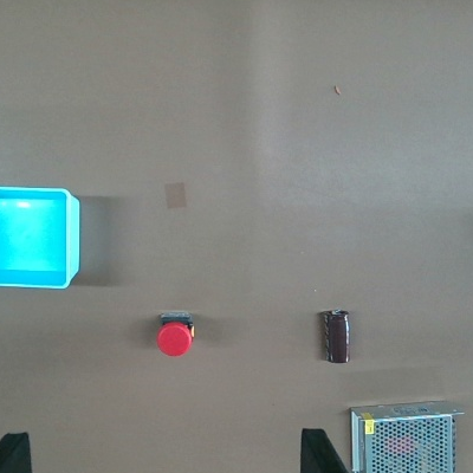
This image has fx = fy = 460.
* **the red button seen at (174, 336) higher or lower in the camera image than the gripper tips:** higher
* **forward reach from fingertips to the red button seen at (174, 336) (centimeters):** 34.8
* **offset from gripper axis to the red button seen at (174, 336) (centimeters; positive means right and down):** [-1.6, 4.4]
